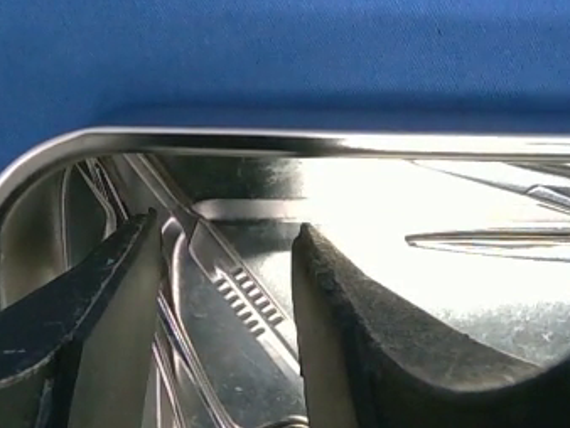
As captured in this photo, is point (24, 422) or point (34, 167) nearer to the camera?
point (24, 422)

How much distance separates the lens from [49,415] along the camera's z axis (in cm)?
6.4

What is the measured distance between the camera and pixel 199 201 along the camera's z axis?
0.168 meters

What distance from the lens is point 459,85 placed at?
163mm

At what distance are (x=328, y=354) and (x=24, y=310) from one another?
4.2 centimetres

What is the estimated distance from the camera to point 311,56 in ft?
0.515

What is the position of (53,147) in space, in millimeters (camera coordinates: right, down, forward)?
(-42, -12, 118)

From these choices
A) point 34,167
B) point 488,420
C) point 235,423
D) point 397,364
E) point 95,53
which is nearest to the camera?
point 488,420

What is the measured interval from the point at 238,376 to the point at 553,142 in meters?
0.108

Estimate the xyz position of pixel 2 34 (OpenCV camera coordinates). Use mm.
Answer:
(-66, -42, 147)

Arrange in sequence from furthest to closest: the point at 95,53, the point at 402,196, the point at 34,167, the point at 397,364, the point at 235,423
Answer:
the point at 235,423 > the point at 402,196 > the point at 95,53 > the point at 34,167 > the point at 397,364

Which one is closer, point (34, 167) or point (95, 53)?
point (34, 167)

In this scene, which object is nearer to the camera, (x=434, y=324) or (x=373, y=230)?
(x=434, y=324)

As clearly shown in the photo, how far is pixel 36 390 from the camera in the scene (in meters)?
0.061

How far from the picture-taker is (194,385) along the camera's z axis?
19.0 centimetres

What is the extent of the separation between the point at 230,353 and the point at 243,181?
0.051 meters

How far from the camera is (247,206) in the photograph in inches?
6.68

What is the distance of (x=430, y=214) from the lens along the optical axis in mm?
175

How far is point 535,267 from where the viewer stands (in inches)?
7.26

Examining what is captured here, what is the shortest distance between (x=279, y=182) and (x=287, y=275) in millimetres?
27

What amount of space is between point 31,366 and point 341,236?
0.116m

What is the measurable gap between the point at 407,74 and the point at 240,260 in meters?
0.064

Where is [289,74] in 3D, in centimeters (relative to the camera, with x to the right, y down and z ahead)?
(0.1, -3.4, 15.8)
